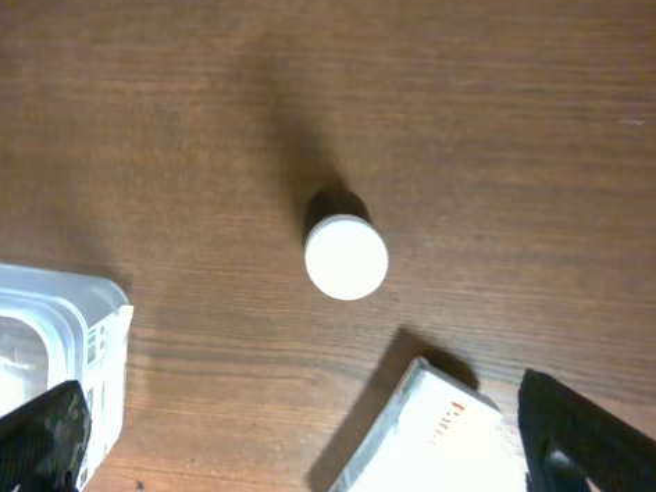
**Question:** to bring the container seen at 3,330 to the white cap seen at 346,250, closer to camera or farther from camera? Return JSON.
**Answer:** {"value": "closer"}

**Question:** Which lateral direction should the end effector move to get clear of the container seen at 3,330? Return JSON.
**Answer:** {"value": "right"}

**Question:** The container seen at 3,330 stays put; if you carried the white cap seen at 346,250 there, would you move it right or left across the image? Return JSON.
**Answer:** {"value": "left"}

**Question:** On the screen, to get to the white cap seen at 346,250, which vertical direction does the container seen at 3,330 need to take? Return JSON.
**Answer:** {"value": "up"}

